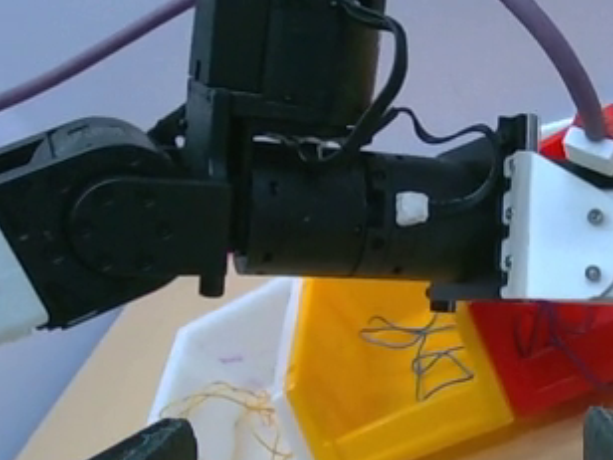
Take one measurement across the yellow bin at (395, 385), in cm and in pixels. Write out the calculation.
Real span ≈ 11.7 cm
Edge pixels: (289, 399), (471, 326)
Apparent span = √((471 − 289)² + (399 − 326)²) = 196 px
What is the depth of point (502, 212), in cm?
32.2
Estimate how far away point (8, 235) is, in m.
0.27
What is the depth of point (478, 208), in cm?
32.9
